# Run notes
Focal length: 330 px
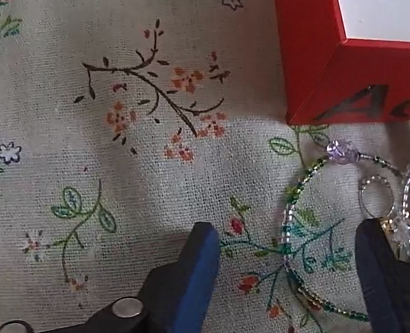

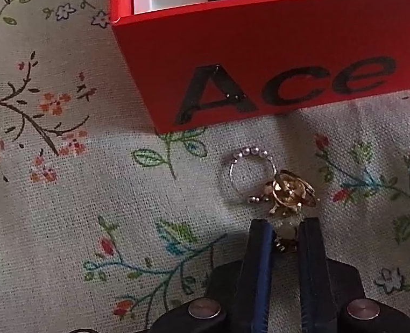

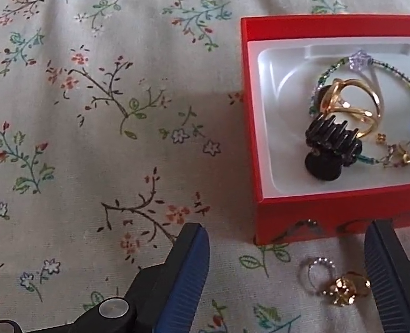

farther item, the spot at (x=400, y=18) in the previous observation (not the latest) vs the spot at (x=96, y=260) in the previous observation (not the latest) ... The spot at (x=96, y=260) in the previous observation (not the latest)
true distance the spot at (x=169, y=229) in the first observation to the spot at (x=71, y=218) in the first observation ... 3cm
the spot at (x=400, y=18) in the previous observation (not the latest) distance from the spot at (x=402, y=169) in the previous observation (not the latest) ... 5cm
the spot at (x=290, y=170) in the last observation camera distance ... 16cm
